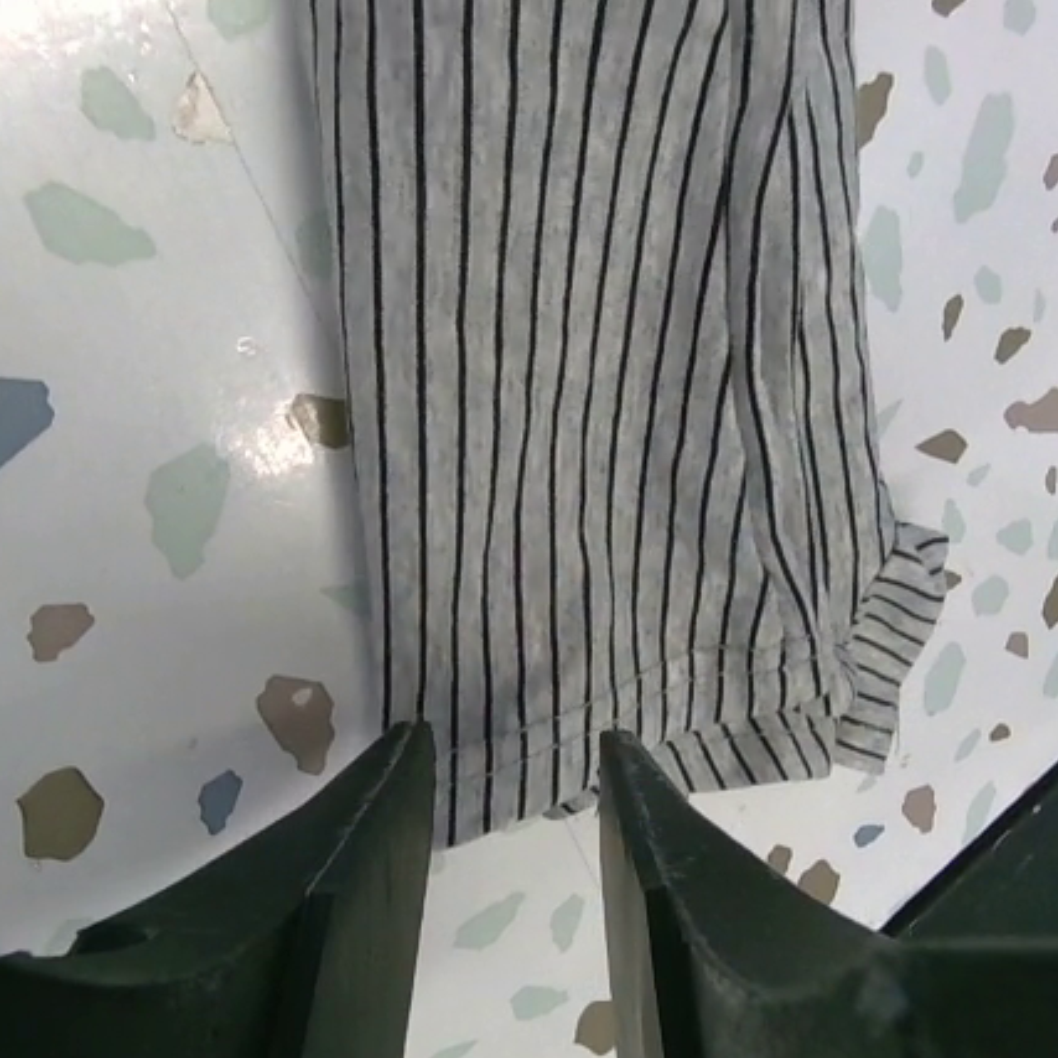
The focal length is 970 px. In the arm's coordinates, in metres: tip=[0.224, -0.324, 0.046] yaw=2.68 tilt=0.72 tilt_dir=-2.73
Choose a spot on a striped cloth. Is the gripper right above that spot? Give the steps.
Striped cloth: at (633, 526)
Where the gripper would land: (439, 684)
Error right in the image ≈ 0.040 m
Error up in the image ≈ 0.025 m
Image right, in the arm's axes = (cos(yaw), sin(yaw)) = (cos(2.68), sin(2.68)) = (-0.895, 0.445)
Image up, in the arm's axes = (-sin(yaw), cos(yaw)) = (-0.445, -0.895)
Move = error right * image right + error up * image up = 0.040 * (-0.895, 0.445) + 0.025 * (-0.445, -0.895) = (-0.047, -0.005) m
Target = tip + move = (0.224, -0.324) + (-0.047, -0.005) = (0.177, -0.329) m
Distance to move = sqrt((-0.047)^2 + (-0.005)^2) = 0.047 m
Lined up (within 0.02 m)? 0.047 >= 0.02, so no
